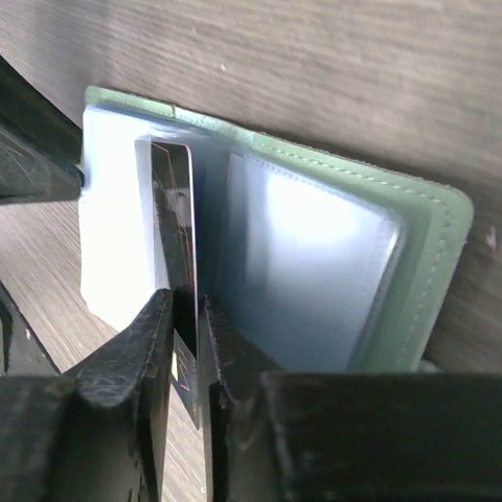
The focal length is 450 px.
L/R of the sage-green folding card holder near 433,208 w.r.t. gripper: right
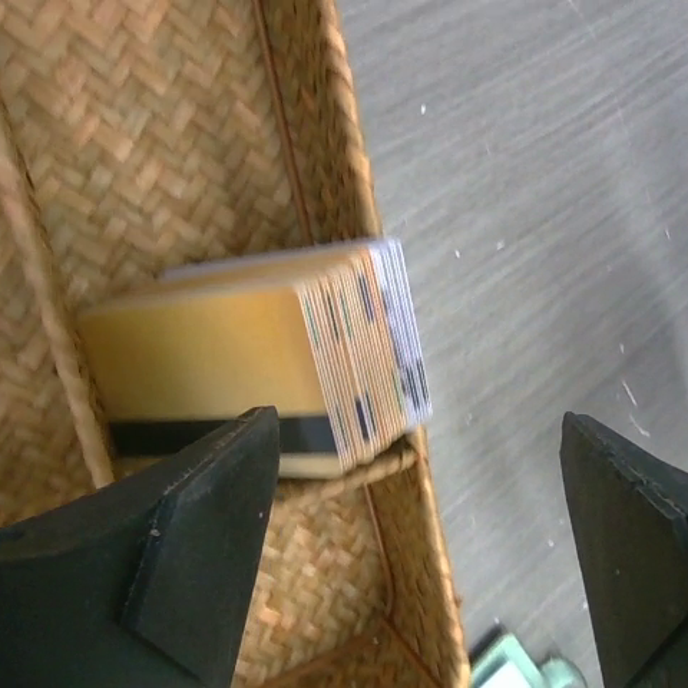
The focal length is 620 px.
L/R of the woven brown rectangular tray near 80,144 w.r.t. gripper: left
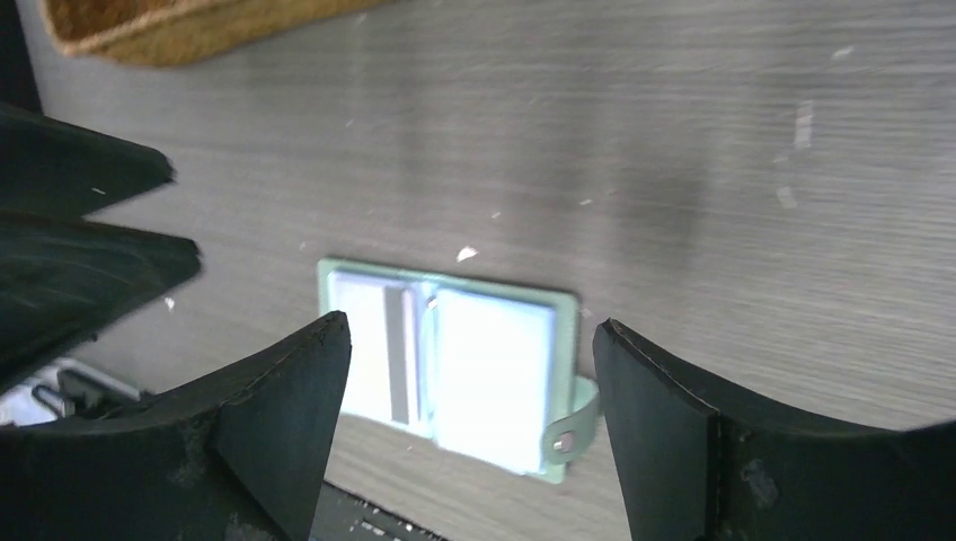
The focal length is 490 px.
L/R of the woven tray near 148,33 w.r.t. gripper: left
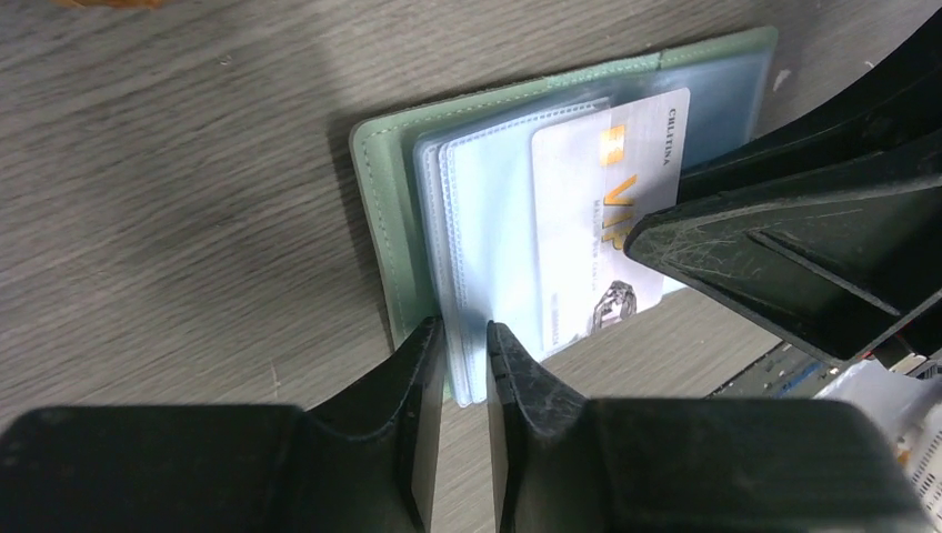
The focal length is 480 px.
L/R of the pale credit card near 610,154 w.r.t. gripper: right
